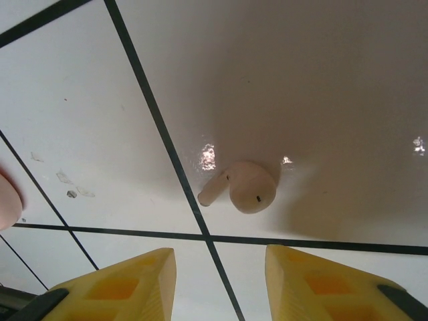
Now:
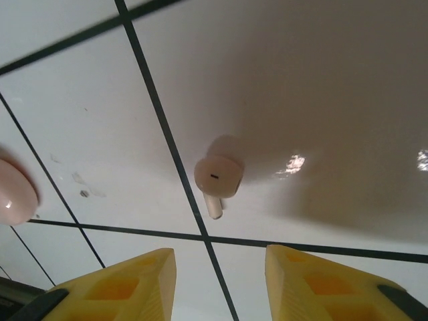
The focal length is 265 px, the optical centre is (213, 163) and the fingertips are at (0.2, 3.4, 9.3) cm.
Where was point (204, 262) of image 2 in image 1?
[206, 261]
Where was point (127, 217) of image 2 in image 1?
[120, 217]
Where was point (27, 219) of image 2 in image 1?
[12, 224]
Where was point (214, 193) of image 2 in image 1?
[215, 189]
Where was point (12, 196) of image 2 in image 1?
out of view
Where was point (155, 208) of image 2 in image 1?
[150, 207]
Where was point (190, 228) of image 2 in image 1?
[190, 227]
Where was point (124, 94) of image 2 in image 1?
[108, 79]
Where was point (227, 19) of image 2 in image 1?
out of view
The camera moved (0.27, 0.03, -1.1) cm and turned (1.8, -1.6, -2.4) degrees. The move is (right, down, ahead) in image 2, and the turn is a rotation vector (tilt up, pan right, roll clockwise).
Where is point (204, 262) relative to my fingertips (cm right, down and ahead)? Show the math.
Match in image 1: (206, 261)
Lens distortion: small
Corrected for the turn = (206, 261) rotated by (-1.8, 1.6, 2.4) degrees = (209, 270)
Parallax in y = 270 − 262 = 8 px, too small to triangulate
Depth by eye ≈ 14.1 cm
Right of the camera = (x − centre x) × depth ÷ focal length = (204 − 213) × 14.1 ÷ 265 = -0.5 cm
Down from the camera = (y − centre y) × depth ÷ focal length = (262 − 163) × 14.1 ÷ 265 = 5.3 cm
From the fingertips = (right, down, depth) − fingertips = (-0.5, 5.3, 14.1) − (0.2, 3.4, 9.3) = (-0.7, 1.9, 4.8) cm
Would the fingertips close on that exact spot? no
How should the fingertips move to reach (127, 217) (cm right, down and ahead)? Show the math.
Match in image 1: (120, 217)
Lens distortion: small
Corrected for the turn = (120, 217) rotated by (-1.8, 1.6, 2.4) degrees = (125, 221)
Parallax in y = 221 − 217 = 4 px, too small to triangulate
Depth by eye ≈ 14.9 cm
Right of the camera = (x − centre x) × depth ÷ focal length = (127 − 213) × 14.9 ÷ 265 = -4.8 cm
Down from the camera = (y − centre y) × depth ÷ focal length = (217 − 163) × 14.9 ÷ 265 = 3.0 cm
From the fingertips = (right, down, depth) − fingertips = (-4.8, 3.0, 14.9) − (0.2, 3.4, 9.3) = (-5.0, -0.4, 5.6) cm
Would the fingertips close on that exact spot? no
